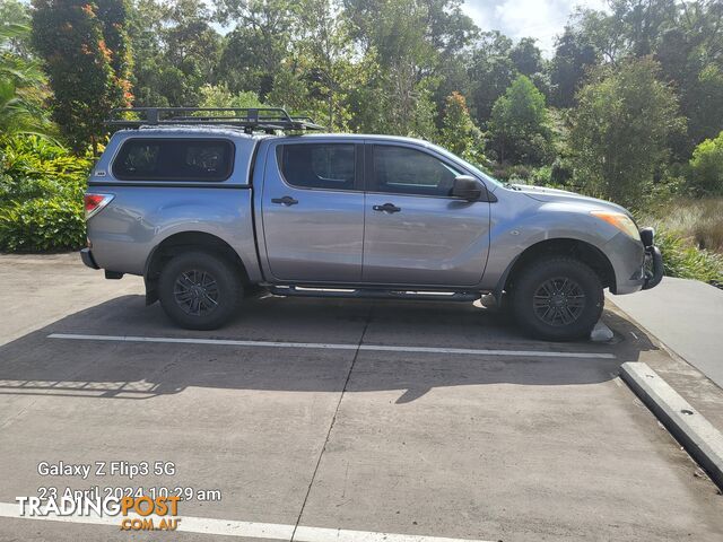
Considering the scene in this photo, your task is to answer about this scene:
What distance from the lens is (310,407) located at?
15.1 feet

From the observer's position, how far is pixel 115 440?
4.05m

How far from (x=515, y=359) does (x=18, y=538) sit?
411 cm

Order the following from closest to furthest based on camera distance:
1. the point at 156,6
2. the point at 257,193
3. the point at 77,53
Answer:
the point at 257,193
the point at 77,53
the point at 156,6

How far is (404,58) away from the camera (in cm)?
1425

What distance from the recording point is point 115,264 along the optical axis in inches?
253

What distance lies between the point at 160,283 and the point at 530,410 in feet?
12.7

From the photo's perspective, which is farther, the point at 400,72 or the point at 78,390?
the point at 400,72

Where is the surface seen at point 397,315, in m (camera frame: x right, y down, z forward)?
(0.41, 0.51, 7.04)

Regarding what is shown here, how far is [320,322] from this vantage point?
22.3 feet

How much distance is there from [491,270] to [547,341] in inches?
36.5

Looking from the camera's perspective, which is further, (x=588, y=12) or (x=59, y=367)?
(x=588, y=12)

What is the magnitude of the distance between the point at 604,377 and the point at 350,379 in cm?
219

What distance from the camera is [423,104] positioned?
1484cm

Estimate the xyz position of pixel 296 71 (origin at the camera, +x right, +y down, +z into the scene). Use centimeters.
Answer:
(-160, -493, 1512)

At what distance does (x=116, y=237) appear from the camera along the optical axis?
20.7 ft

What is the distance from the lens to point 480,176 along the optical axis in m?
6.05

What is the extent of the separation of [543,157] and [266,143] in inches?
1255

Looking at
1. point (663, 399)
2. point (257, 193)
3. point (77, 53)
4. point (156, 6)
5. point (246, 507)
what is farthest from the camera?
point (156, 6)

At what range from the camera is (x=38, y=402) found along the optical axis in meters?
4.66

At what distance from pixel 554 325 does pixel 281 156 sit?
323 cm

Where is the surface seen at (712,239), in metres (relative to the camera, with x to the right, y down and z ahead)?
(7.19, -0.64, 12.55)

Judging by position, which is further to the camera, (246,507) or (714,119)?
(714,119)
